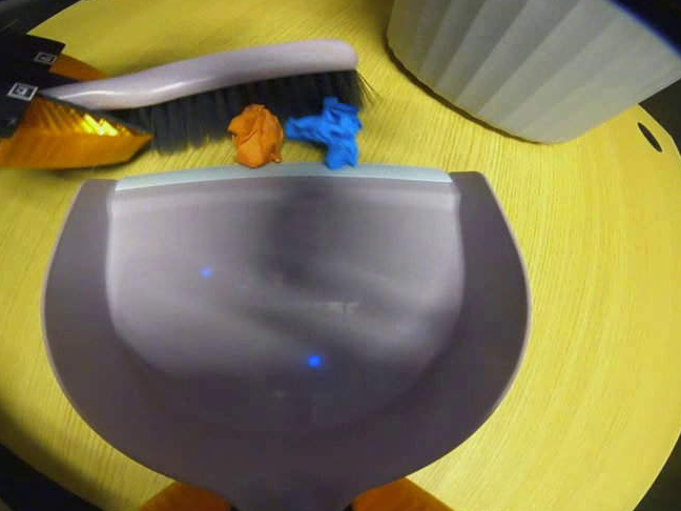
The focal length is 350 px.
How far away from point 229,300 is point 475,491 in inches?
7.88

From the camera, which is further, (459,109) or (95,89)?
(459,109)

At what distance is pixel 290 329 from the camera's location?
15.1 cm

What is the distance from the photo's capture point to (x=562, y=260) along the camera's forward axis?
0.199 m

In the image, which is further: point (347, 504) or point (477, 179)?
point (477, 179)

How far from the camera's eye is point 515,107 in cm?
17.8

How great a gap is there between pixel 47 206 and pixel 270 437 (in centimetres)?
20.9

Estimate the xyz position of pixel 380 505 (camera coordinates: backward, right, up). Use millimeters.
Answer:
(-77, 17, -86)

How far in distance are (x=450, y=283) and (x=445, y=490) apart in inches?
5.53

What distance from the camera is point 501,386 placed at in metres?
0.111

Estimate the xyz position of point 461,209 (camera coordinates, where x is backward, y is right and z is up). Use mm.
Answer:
(-179, 68, 30)

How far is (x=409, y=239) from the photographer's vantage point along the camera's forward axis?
172 millimetres

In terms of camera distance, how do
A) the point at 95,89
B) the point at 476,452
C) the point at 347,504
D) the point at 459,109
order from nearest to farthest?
1. the point at 347,504
2. the point at 95,89
3. the point at 476,452
4. the point at 459,109

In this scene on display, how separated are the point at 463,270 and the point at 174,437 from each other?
6.42 inches

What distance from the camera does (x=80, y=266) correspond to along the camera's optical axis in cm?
12.4

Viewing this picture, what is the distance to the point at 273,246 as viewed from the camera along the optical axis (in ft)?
0.532

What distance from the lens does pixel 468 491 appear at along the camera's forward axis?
149 millimetres
